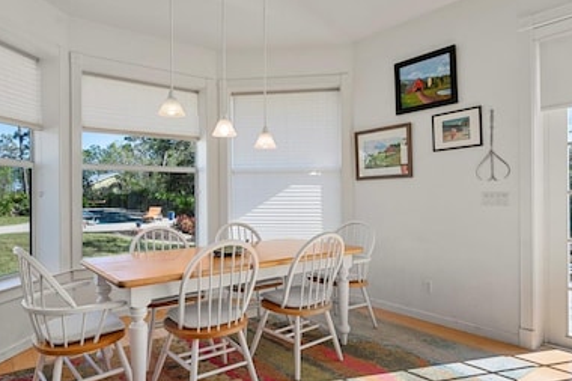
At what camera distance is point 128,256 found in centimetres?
275

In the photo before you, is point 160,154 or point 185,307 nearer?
point 185,307

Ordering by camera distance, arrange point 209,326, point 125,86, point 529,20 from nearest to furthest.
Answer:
point 209,326 < point 529,20 < point 125,86

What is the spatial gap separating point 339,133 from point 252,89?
1013mm

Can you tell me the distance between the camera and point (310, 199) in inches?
169

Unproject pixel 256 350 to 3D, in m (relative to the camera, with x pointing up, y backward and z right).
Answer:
(-1.15, -2.93, -0.22)

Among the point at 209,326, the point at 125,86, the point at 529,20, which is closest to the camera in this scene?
the point at 209,326

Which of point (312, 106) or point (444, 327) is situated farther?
point (312, 106)

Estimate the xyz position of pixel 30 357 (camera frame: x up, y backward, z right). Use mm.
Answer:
(-1191, -2851, -1823)

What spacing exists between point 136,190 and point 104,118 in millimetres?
725

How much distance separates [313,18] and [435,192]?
1.91 metres

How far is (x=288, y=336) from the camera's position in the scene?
299cm

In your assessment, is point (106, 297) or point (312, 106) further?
point (312, 106)

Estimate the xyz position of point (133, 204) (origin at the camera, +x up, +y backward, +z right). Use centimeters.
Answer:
(-13, -388, -147)

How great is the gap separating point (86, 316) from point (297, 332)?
3.96 ft

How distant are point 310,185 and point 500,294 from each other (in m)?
1.97

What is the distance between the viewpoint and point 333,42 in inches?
165

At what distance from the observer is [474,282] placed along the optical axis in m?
3.35

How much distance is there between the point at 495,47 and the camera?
323cm

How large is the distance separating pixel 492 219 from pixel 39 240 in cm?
369

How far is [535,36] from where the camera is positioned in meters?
3.01

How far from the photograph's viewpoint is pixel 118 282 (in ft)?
6.49

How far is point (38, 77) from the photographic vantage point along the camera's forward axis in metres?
3.33
